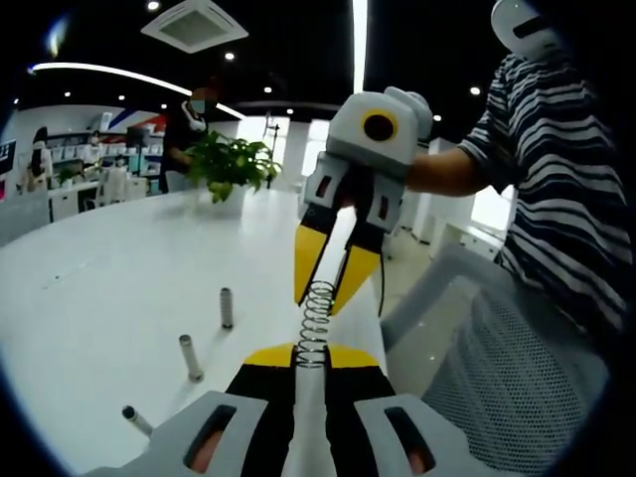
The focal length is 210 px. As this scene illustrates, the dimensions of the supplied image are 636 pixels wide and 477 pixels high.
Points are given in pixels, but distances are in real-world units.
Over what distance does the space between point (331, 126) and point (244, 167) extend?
0.637m

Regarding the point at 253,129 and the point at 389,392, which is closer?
the point at 389,392

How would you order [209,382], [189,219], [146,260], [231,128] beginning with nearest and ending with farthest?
[209,382] < [146,260] < [189,219] < [231,128]

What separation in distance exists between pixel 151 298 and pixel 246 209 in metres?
0.740

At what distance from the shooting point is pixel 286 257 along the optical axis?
0.485 metres

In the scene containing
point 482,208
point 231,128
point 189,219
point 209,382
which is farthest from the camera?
point 231,128

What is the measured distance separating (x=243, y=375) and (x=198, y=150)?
32.03 inches

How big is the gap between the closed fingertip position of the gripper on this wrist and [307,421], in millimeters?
101

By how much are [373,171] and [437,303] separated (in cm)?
20.4

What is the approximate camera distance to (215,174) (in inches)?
26.03

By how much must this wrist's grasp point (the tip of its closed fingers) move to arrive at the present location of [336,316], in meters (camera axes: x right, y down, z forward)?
(0.028, 0.048, 0.190)

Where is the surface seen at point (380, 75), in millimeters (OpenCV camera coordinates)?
(1050, -2771, 2450)

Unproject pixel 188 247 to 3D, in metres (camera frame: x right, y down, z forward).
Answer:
(-0.296, 0.004, 0.429)

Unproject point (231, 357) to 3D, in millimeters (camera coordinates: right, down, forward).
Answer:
(-92, 122, 195)

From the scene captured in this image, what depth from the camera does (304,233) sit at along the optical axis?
0.136 metres

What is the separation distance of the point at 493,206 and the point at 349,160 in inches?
170.27

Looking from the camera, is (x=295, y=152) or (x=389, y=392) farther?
(x=295, y=152)

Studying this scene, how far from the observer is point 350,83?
3.002m

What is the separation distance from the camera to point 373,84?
109.52 inches

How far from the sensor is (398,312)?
29.4 centimetres

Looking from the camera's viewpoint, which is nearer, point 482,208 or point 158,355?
point 158,355

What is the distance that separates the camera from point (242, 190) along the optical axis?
2.455 feet

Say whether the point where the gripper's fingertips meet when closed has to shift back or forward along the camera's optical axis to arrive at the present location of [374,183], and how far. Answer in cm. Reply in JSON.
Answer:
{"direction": "forward", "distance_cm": 5.1}

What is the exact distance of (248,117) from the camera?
14.657 ft

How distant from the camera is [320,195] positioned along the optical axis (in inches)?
6.20

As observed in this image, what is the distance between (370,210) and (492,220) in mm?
4269

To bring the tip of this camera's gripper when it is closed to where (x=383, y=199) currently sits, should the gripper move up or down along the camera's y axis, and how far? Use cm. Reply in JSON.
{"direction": "up", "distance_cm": 9.7}
